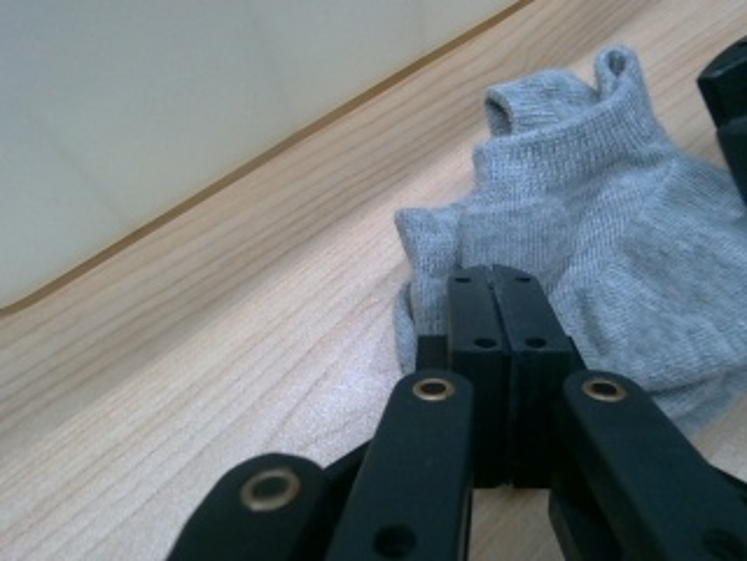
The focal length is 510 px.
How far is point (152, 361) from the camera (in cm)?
12.7
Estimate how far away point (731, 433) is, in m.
0.10
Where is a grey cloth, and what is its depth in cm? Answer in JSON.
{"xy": [694, 286], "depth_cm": 8.9}
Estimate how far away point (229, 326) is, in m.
0.13
